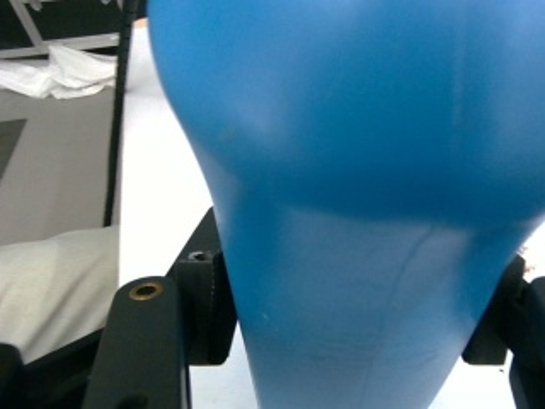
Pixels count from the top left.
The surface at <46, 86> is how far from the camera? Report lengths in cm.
About 163.4 centimeters from the camera.
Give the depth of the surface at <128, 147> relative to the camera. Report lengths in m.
It's 0.320 meters away.
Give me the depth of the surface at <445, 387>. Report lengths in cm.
The camera is 17.7 centimeters from the surface at <445, 387>.
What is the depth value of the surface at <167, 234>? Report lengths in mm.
Its depth is about 253 millimeters.
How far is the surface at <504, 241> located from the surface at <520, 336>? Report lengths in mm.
Approximately 35 millimeters.
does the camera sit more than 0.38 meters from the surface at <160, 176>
Nope.
